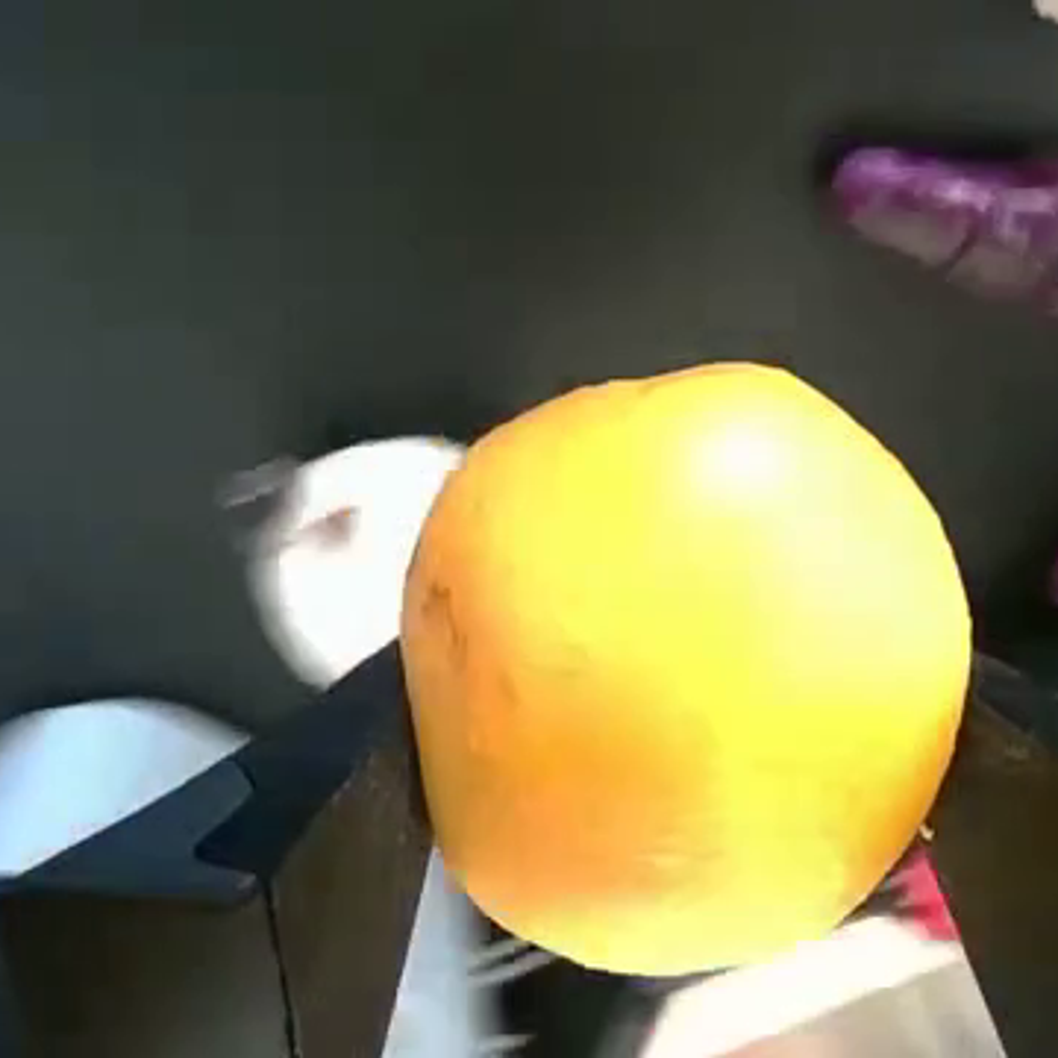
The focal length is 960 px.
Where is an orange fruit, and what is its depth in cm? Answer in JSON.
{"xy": [686, 662], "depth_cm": 7.3}
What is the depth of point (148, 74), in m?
0.133
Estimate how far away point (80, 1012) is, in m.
0.041
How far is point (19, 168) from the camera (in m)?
0.140
